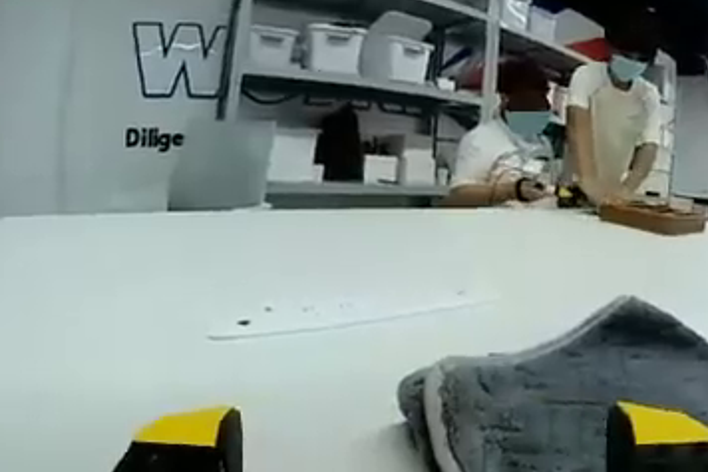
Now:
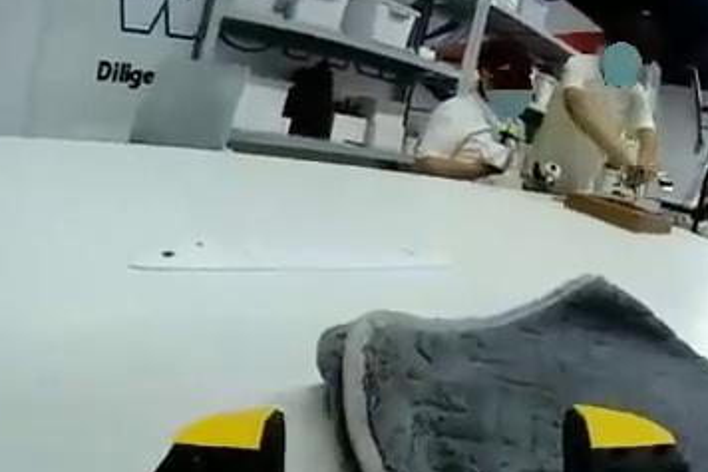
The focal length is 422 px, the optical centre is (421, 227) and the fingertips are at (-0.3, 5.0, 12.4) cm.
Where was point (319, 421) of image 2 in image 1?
[404, 450]
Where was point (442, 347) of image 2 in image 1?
[500, 380]
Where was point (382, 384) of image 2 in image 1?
[456, 416]
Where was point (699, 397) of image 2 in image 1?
out of view
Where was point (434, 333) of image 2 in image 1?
[492, 368]
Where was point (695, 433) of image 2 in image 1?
out of view
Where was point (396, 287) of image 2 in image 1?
[450, 328]
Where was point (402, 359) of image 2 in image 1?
[469, 394]
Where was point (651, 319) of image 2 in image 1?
[680, 329]
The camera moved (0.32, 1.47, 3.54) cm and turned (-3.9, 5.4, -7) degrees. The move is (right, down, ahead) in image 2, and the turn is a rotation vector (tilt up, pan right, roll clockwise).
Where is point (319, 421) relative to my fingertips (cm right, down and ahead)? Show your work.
Match in image 1: (404, 450)
Lens distortion: too large to triangulate
Depth by eye: about 15.8 cm
Right of the camera: about -4.2 cm
Down from the camera: about 8.0 cm
From the fingertips = (right, down, depth) - fingertips = (-4.2, 8.0, 15.8) - (-0.3, 5.0, 12.4) = (-3.9, 3.0, 3.4) cm
Between the fingers? no
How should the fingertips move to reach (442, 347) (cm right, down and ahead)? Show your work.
Match in image 1: (500, 380)
Lens distortion: small
With the camera's turn undone = (500, 380) rotated by (3.9, -5.4, 7) degrees = (441, 353)
Disparity in y = 353 - 347 = 6 px, too small to triangulate
Depth by eye: about 19.0 cm
Right of the camera: about 1.0 cm
Down from the camera: about 5.6 cm
From the fingertips = (right, down, depth) - fingertips = (1.0, 5.6, 19.0) - (-0.3, 5.0, 12.4) = (1.3, 0.6, 6.6) cm
Between the fingers? no
